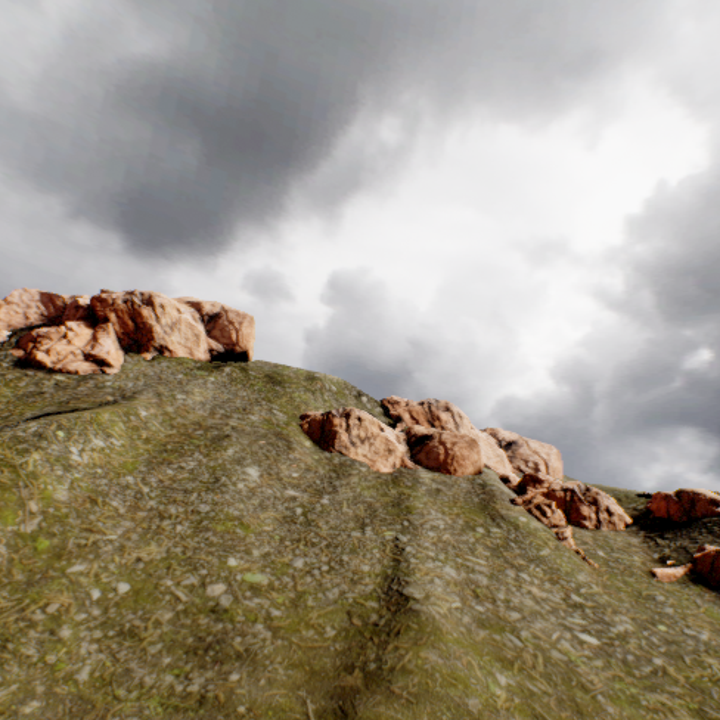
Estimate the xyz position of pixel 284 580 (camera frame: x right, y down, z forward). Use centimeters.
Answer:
(-529, 1560, 3199)

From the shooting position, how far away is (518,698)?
22.5 meters

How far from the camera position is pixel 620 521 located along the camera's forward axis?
170 feet

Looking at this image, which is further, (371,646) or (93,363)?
(93,363)

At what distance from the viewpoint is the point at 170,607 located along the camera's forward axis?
28329mm

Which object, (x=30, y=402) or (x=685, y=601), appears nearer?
(x=685, y=601)

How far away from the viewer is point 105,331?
74798mm

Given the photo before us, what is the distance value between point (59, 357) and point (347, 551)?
54.5 meters

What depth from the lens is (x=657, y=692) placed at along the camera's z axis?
2439 centimetres

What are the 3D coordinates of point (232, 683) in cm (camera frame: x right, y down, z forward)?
(-638, 1633, 2258)

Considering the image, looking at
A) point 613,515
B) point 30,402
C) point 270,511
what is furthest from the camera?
point 30,402

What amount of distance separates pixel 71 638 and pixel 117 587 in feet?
15.0

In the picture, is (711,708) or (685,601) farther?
(685,601)

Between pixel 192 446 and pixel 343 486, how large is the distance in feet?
55.6

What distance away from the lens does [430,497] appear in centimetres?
4779

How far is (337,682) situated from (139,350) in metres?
66.5

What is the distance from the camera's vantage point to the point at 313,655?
24778mm

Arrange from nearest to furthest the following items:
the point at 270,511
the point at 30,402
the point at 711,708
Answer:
the point at 711,708 → the point at 270,511 → the point at 30,402

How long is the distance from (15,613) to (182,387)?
43.6 m

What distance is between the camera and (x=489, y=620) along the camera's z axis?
28736mm

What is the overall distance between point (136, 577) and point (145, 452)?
61.1 ft

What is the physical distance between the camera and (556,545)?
41.6 metres

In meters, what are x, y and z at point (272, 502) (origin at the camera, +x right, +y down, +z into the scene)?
(-8.22, 13.71, 43.85)
